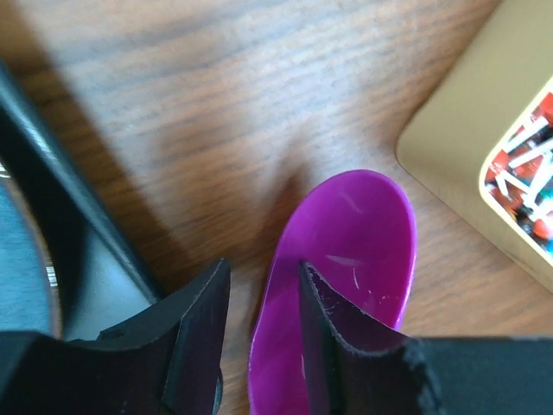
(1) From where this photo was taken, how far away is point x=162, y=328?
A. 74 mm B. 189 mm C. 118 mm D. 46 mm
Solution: A
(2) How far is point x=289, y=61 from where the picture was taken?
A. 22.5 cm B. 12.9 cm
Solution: B
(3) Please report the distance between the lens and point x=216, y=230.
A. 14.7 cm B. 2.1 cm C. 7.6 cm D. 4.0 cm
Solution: A
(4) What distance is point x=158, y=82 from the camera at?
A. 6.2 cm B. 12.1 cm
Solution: B
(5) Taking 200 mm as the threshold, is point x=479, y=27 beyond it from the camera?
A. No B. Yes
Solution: A
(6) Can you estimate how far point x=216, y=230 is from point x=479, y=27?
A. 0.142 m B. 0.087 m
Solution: A
